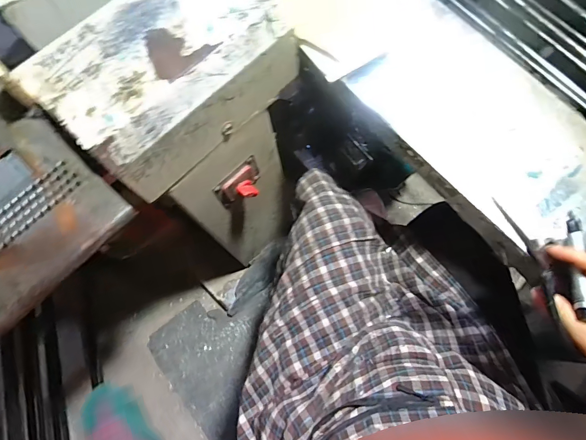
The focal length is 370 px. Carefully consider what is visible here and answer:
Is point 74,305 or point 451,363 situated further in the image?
point 74,305

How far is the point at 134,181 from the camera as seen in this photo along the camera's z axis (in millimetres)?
482

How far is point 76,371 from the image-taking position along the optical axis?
1085 mm

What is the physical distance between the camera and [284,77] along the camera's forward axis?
558 mm

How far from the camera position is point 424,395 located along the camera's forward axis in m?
0.421

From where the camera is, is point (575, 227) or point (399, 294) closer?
point (575, 227)

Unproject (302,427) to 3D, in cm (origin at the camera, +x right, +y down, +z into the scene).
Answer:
(1.3, 24.7, 44.7)

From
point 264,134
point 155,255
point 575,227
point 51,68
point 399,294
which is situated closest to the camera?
point 575,227

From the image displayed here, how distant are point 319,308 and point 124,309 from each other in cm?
82.3

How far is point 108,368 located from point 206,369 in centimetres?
27.9

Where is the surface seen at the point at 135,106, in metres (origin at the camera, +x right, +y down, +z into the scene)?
(-0.179, -0.130, 0.448)

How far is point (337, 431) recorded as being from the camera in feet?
1.386

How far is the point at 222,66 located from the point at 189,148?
117 millimetres

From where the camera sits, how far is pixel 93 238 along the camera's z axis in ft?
1.526

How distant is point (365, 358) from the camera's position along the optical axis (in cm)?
49.8

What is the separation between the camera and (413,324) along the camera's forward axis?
551 mm

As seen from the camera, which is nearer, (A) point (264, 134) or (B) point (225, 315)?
(A) point (264, 134)

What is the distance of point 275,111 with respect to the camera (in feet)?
3.939

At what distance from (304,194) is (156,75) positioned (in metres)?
0.299

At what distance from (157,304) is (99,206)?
0.782 metres

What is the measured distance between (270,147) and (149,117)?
0.284 m

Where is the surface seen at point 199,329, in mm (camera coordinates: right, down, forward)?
(-269, 320, 1126)

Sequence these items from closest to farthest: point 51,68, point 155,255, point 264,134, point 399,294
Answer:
point 51,68
point 399,294
point 264,134
point 155,255
